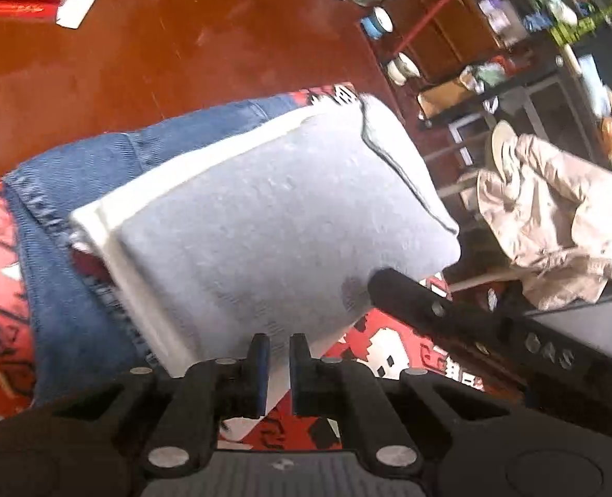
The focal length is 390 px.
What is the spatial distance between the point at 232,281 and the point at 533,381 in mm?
153

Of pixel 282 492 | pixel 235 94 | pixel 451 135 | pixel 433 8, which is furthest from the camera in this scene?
pixel 451 135

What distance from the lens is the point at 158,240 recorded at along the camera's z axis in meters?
0.148

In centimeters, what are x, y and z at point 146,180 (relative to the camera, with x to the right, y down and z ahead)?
(-7.5, -3.3, 17.0)

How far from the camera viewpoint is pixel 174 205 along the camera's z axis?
15.6 cm

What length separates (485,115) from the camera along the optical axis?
153.5 centimetres

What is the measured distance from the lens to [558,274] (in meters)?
0.971

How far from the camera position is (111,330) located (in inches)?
7.79

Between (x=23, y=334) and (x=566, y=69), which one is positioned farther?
(x=566, y=69)

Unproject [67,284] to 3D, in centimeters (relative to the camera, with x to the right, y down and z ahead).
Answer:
(-13.2, 2.0, 18.5)

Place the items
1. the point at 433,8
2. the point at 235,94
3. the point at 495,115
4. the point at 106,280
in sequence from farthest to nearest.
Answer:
1. the point at 495,115
2. the point at 433,8
3. the point at 235,94
4. the point at 106,280

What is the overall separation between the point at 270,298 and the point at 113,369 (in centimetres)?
10.5

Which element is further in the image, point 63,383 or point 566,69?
point 566,69

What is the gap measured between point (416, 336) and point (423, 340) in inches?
0.65

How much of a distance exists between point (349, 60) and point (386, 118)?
1320 mm

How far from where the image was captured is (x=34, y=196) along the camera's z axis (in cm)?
16.8

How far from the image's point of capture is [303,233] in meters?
0.193

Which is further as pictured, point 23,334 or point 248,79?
point 248,79

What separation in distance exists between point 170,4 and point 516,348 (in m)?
1.153

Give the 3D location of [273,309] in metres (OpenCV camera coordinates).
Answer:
(-0.015, 0.028, 0.177)

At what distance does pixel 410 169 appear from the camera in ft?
0.859

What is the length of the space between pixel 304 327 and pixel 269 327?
19mm

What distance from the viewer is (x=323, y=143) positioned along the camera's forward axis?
214mm
